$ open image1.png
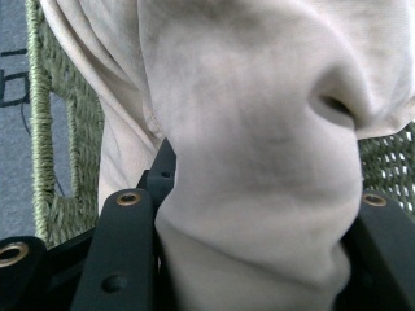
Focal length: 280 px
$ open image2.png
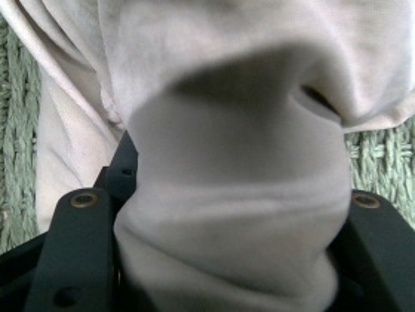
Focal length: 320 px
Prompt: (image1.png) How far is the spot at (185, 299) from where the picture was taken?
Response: 6.3 centimeters

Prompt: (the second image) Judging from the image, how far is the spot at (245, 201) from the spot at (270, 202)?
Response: 0.5 centimeters

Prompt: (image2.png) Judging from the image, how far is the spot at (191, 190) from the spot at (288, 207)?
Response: 1.9 centimeters

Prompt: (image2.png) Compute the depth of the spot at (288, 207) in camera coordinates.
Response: 6.3 centimeters

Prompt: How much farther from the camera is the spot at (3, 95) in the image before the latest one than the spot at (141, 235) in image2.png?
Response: 96.9 centimeters

